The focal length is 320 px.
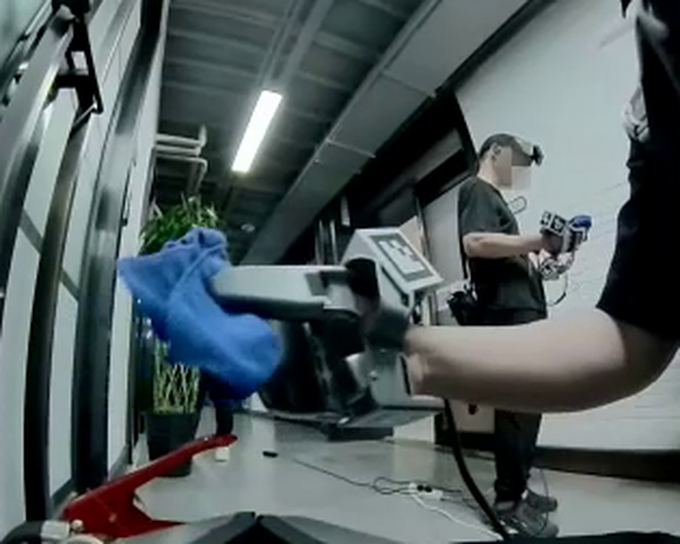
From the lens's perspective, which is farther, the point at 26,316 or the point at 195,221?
the point at 195,221

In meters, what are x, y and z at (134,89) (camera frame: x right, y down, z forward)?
(-0.959, -0.996, 1.422)

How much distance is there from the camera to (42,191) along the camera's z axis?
1.774 ft

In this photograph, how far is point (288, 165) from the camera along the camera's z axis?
414.8 centimetres

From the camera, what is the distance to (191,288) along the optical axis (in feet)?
0.58

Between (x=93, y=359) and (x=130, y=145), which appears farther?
(x=130, y=145)

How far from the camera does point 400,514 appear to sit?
1.13m

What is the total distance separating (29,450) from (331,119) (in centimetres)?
383.0

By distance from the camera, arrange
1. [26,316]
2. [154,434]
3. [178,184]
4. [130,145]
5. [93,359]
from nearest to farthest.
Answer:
[26,316] < [93,359] < [130,145] < [154,434] < [178,184]

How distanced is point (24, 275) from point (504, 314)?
1.54m

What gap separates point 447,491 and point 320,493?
2.174 ft

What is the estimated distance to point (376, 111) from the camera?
3.16 meters

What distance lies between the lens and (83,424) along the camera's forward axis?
0.81m

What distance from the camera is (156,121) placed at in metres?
2.77

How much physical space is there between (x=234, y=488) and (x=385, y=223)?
11.724 ft

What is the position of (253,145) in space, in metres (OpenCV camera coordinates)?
(-0.863, -1.380, 3.450)

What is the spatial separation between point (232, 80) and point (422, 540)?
12.120ft

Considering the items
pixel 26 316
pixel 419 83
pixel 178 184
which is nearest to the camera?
pixel 26 316

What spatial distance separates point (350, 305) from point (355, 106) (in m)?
3.26

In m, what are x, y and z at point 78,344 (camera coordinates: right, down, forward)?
(-0.873, 0.204, 0.853)

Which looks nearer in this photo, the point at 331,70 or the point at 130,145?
the point at 130,145

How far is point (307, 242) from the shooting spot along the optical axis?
16.232 feet

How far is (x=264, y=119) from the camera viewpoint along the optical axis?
315.5cm
